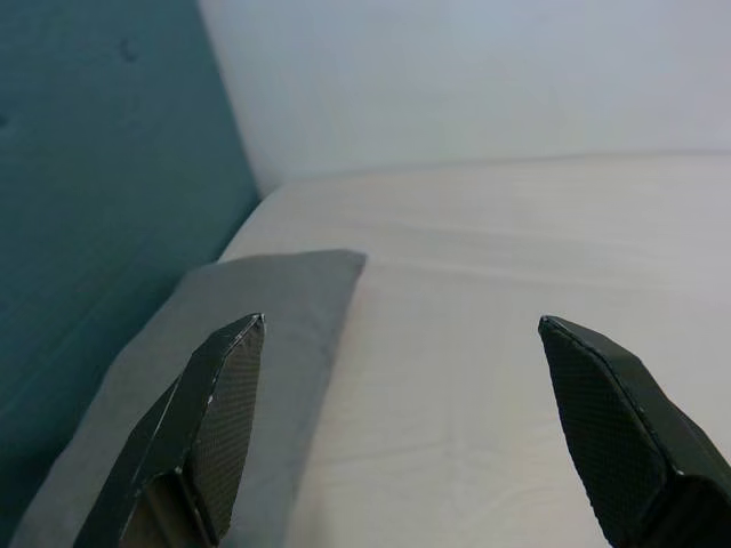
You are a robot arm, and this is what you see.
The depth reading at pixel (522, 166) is 867 mm.
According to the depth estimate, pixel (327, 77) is 840 mm from the camera.
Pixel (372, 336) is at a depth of 577 mm.
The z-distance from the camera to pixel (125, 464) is 68 mm.
